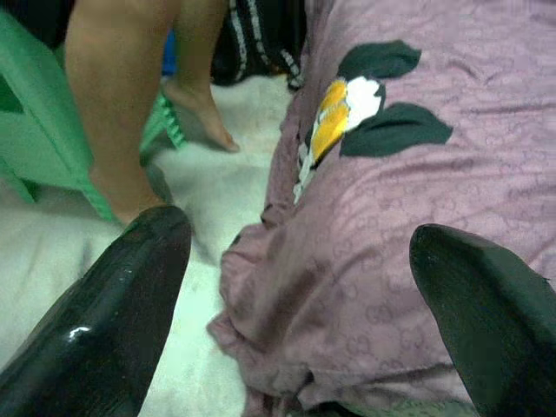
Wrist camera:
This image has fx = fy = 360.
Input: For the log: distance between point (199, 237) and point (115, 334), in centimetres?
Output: Around 73.3cm
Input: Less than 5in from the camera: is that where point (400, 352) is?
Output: Nope
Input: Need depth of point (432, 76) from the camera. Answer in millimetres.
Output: Around 373mm
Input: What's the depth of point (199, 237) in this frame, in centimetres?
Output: Around 77.6cm
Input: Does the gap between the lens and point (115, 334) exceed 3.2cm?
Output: Yep
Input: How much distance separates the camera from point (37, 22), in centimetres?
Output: Around 44.7cm
